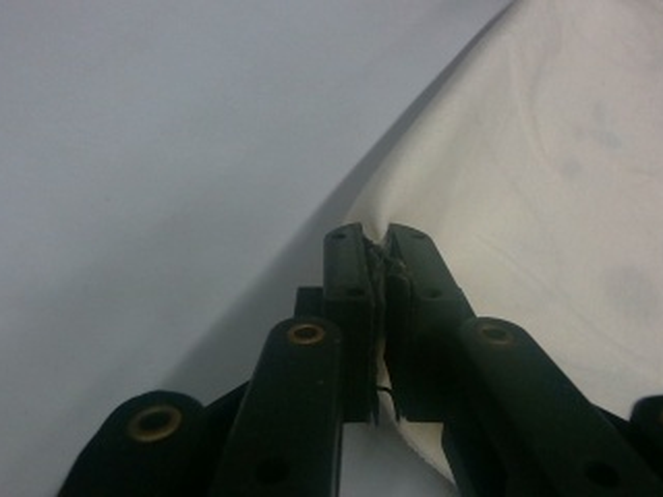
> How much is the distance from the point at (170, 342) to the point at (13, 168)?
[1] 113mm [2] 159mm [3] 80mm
[3] 80mm
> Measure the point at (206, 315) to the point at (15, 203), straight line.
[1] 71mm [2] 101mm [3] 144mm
[1] 71mm
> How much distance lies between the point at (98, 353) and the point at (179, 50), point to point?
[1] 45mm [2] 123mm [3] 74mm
[2] 123mm
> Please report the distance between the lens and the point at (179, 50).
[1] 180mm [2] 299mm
[1] 180mm
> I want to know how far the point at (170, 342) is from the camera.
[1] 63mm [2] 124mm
[2] 124mm
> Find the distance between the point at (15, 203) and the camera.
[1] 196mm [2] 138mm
[2] 138mm
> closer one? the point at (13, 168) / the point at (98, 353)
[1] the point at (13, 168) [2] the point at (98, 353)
[2] the point at (98, 353)
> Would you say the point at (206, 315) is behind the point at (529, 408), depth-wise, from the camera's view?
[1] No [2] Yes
[2] Yes
